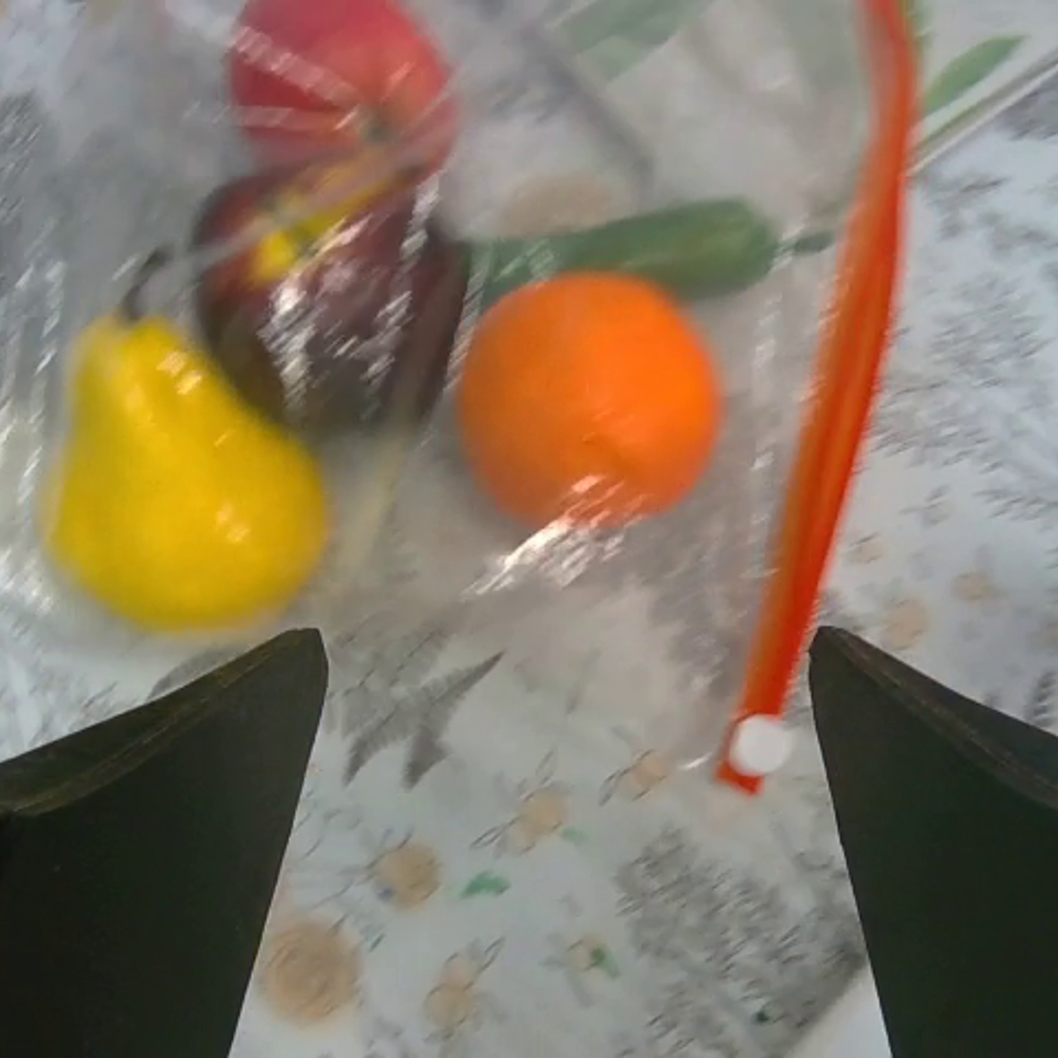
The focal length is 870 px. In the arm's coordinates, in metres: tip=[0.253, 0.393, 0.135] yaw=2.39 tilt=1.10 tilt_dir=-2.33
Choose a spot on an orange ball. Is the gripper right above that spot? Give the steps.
Orange ball: at (587, 395)
Going straight down, the gripper lands at: (559, 691)
Offset right in the image ≈ 0.006 m
Offset up in the image ≈ 0.071 m
Image right, in the arm's axes = (cos(yaw), sin(yaw)) = (cos(2.39), sin(2.39)) = (-0.731, 0.683)
Image up, in the arm's axes = (-sin(yaw), cos(yaw)) = (-0.683, -0.731)
Move = offset right × image right + offset up × image up = 0.006 × (-0.731, 0.683) + 0.071 × (-0.683, -0.731) = (-0.053, -0.048) m
New position = tip + move = (0.253, 0.393) + (-0.053, -0.048) = (0.200, 0.345) m
Length of the move = √((-0.053)² + (-0.048)²) = 0.072 m
Lined up (within 0.02 m)? 0.072 ≥ 0.02, so no
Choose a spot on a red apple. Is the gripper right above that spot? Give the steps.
Red apple: at (329, 76)
Going straight down, the gripper lands at: (559, 691)
Offset right in the image ≈ -0.067 m
Offset up in the image ≈ 0.165 m
Image right, in the arm's axes = (cos(yaw), sin(yaw)) = (cos(2.39), sin(2.39)) = (-0.731, 0.683)
Image up, in the arm's axes = (-sin(yaw), cos(yaw)) = (-0.683, -0.731)
Move = offset right × image right + offset up × image up = -0.067 × (-0.731, 0.683) + 0.165 × (-0.683, -0.731) = (-0.064, -0.166) m
New position = tip + move = (0.253, 0.393) + (-0.064, -0.166) = (0.189, 0.227) m
Length of the move = √((-0.064)² + (-0.166)²) = 0.178 m
Lined up (within 0.02 m)? 0.178 ≥ 0.02, so no
